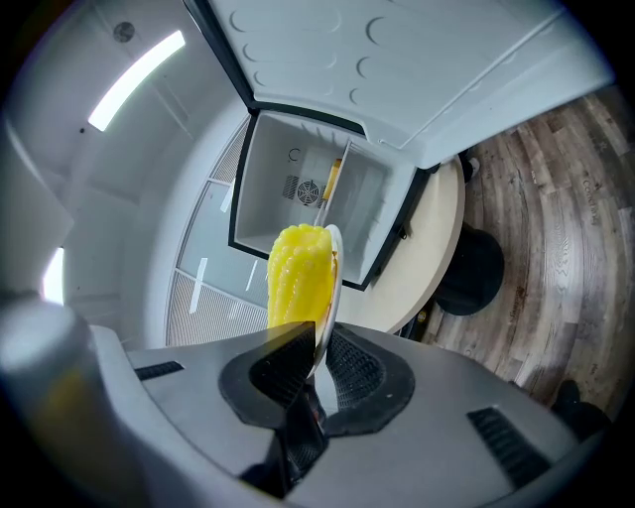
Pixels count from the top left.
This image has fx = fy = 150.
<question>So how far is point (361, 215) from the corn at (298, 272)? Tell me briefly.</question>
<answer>Straight line: 49.3 centimetres.</answer>
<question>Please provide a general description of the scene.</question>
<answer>A gripper with dark fingers holds a yellow object resembling a corn cob in an indoor room. Beyond it is a box-like container with a pale interior and a divider, beside a light-coloured table with a curved edge. Wood-patterned flooring is visible on the right, and bright ceiling lights appear on the left.</answer>
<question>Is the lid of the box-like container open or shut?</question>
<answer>The lid of the container is open.</answer>
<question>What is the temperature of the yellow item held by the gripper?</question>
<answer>The temperature of the yellow item cannot be determined from the photo.</answer>
